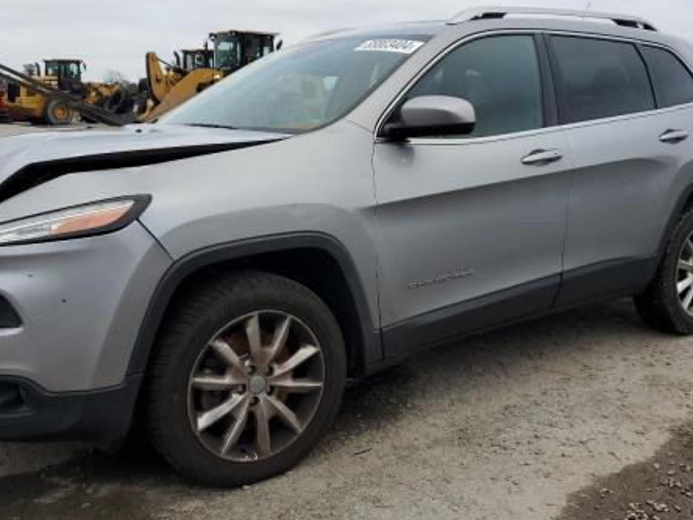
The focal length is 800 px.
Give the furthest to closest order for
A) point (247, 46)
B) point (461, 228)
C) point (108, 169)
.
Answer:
point (247, 46) → point (461, 228) → point (108, 169)

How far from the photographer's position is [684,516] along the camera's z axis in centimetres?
274

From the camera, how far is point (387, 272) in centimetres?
310

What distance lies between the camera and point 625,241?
13.4ft

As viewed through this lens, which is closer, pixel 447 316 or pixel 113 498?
pixel 113 498

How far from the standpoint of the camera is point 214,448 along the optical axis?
2.78 m

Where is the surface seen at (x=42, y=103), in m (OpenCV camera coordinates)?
(-12.17, -6.26, 31.65)

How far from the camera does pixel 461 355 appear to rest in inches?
168

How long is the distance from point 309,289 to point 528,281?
1160 mm

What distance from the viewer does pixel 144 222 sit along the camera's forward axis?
2.49 m

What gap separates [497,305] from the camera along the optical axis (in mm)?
3528

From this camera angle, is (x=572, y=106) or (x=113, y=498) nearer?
(x=113, y=498)

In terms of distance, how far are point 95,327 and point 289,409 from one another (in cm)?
82

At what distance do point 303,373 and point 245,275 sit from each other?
45cm

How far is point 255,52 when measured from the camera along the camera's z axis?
2410 cm

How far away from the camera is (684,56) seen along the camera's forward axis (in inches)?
184

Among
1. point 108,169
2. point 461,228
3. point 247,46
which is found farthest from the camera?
point 247,46

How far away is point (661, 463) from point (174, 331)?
1.92 meters

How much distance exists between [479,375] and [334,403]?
3.97 feet

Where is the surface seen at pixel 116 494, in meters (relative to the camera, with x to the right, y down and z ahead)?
(-0.82, 0.83, 2.83)

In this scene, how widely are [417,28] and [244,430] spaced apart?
1.95 meters

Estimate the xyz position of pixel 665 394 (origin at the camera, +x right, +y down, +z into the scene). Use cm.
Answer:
(149, 62, 379)

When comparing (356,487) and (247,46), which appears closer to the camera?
(356,487)
